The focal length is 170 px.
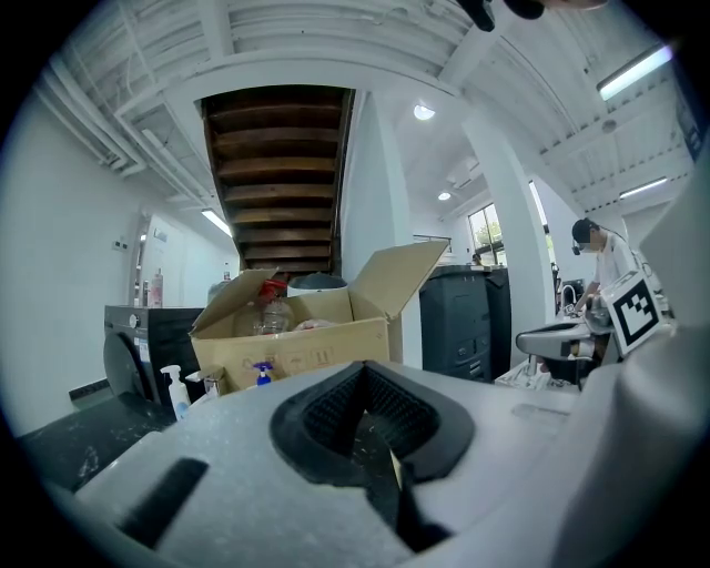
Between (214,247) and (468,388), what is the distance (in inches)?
157.54

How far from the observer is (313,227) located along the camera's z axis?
199.3 centimetres

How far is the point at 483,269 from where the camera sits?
854 millimetres

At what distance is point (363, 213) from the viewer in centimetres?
122.2

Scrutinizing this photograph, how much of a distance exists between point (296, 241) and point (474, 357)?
6.858 ft

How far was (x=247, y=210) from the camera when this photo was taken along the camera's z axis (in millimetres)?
1588

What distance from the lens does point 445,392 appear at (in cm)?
6.4

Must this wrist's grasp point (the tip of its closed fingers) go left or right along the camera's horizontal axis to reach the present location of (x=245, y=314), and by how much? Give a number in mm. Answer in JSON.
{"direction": "left", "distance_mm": 516}

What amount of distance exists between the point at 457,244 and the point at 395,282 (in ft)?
20.675

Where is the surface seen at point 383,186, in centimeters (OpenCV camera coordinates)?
(12.6, -50.4, 81.1)

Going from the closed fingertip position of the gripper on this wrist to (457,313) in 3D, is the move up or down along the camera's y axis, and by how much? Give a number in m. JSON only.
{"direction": "down", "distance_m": 0.120}

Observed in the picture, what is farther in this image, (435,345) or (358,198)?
(358,198)

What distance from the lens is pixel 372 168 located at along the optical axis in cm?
95.9

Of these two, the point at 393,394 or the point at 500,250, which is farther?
the point at 500,250

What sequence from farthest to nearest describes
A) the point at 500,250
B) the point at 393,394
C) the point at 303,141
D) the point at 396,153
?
the point at 500,250
the point at 303,141
the point at 396,153
the point at 393,394

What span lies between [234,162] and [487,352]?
2589mm

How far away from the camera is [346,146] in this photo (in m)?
1.579

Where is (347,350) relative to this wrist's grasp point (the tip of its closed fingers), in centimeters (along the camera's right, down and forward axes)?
(-3.5, 10.4, 26.0)

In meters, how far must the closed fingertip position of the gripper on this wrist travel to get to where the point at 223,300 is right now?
0.458

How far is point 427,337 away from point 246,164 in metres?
2.050

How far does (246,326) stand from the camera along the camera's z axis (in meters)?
0.637

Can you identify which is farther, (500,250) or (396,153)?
(500,250)

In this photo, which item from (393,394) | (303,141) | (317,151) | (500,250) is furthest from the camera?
(500,250)

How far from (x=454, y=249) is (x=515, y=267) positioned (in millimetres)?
5348

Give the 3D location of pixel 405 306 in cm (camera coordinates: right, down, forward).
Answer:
(11.2, 6.1, 39.7)

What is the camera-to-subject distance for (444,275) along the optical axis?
847 mm

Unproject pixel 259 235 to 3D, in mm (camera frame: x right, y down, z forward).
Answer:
(-1221, -564, 1822)
